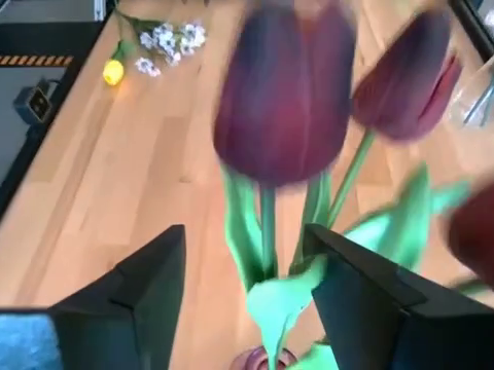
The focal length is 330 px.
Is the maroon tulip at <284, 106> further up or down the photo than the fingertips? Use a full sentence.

The maroon tulip at <284, 106> is further up in the photo.

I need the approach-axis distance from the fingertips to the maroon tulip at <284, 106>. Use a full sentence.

The fingertips would draw even with the maroon tulip at <284, 106> after a forward move of 0.009 meters.

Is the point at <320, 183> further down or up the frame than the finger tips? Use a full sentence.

In the frame, the point at <320, 183> appears further up.

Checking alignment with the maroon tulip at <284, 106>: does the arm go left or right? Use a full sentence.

Aligning the TCP with the maroon tulip at <284, 106> requires a shift to the right.

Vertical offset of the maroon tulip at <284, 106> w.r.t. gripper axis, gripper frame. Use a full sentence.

On the wrist cam picture, the maroon tulip at <284, 106> is away from where the fingers aim, vertically, by 0.042 meters up.

